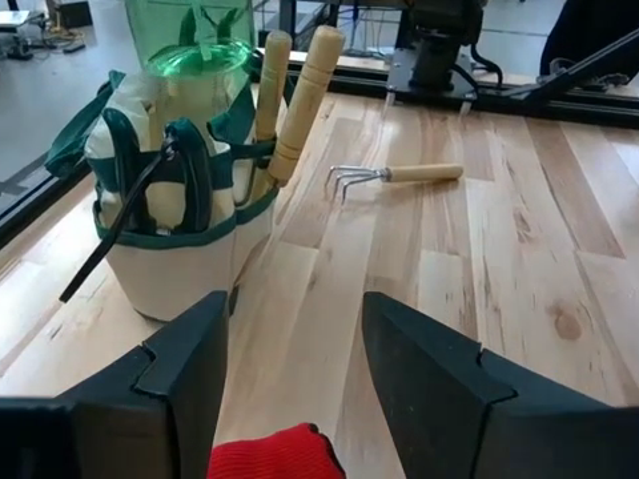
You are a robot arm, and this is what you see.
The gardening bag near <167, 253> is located 15.5 cm from the end effector's fingertips.
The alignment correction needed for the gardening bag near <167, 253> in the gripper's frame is 6.3 cm to the left and 3.6 cm down.
